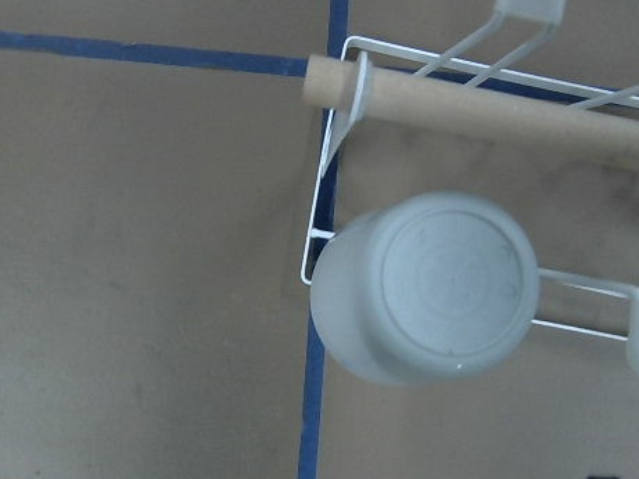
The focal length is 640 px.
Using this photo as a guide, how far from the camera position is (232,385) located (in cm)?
34.5

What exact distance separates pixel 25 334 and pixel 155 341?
68mm

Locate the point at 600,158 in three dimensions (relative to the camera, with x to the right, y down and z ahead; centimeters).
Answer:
(8.0, -2.3, 18.2)

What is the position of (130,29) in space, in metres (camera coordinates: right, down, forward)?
(-0.099, -0.111, 0.347)

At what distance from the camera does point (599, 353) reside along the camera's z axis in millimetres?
352

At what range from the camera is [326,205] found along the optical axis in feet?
1.141

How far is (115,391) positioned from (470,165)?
22.6cm

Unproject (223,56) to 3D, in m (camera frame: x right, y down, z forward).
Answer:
(-0.051, -0.098, 0.348)

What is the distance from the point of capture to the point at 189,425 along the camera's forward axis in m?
0.344

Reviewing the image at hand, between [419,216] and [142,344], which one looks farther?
[142,344]

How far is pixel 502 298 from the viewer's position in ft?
0.632

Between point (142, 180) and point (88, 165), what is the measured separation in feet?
0.095

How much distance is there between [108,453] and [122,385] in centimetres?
3.7

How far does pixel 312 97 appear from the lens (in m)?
0.178

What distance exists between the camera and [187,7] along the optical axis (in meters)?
0.348

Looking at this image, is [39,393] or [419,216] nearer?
[419,216]

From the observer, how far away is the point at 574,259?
0.352m

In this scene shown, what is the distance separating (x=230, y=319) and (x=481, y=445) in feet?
0.505

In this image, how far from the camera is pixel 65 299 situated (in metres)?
0.343

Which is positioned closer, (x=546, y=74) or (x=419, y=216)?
(x=419, y=216)
